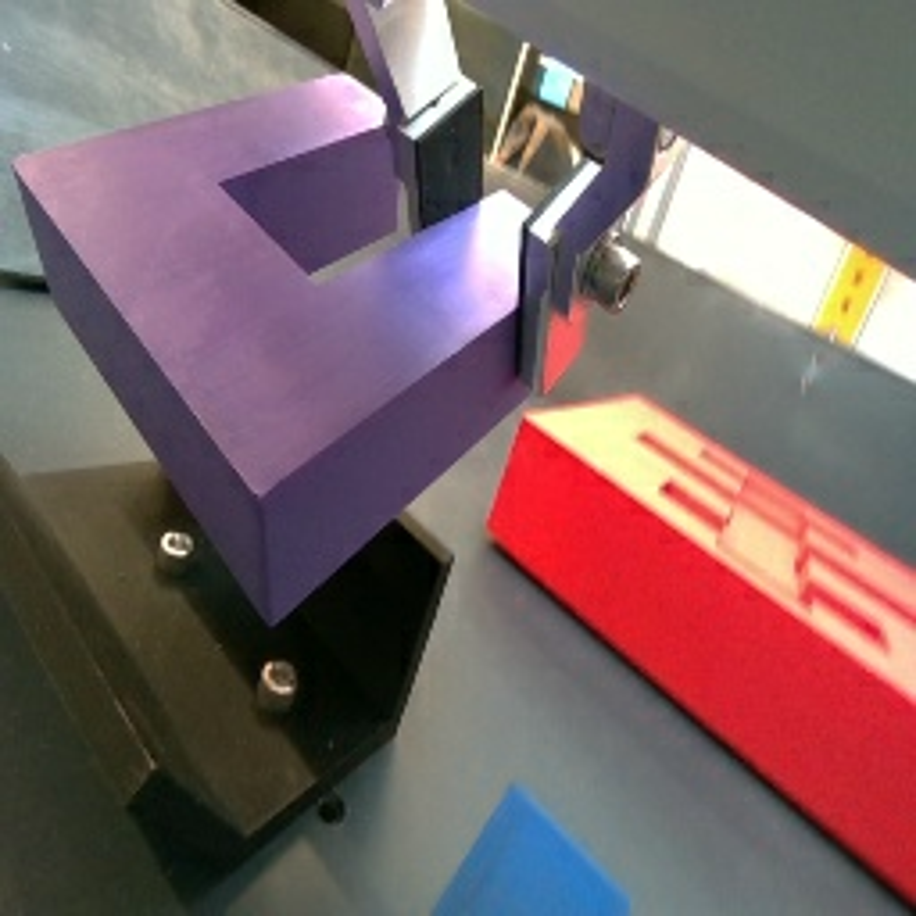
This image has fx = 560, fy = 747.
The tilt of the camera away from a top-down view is 72°.
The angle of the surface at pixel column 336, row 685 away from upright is 90°.
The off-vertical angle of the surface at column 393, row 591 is 1°.
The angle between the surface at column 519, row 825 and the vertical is 88°.
